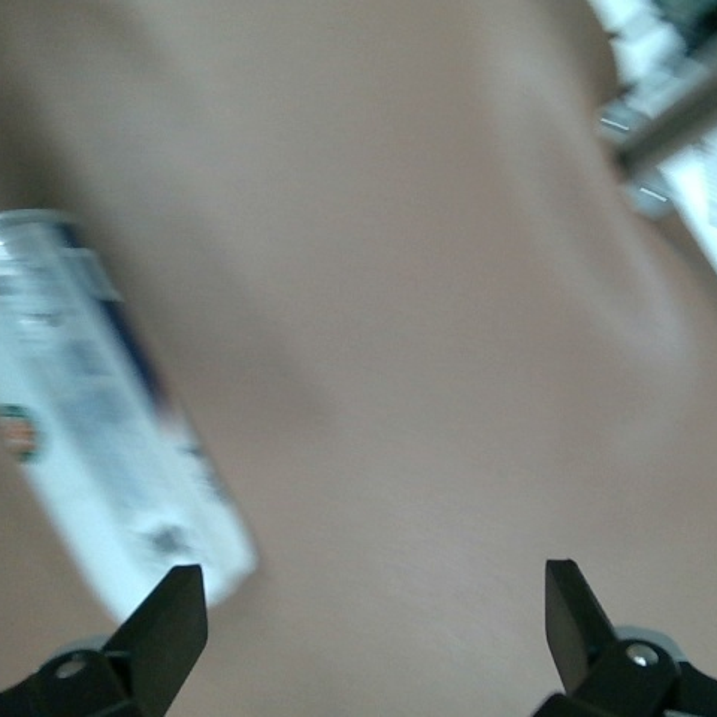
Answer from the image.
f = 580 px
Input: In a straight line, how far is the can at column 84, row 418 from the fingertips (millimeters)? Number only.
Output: 195
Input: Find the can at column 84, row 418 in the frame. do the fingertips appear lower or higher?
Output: lower
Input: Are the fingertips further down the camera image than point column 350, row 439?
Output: yes
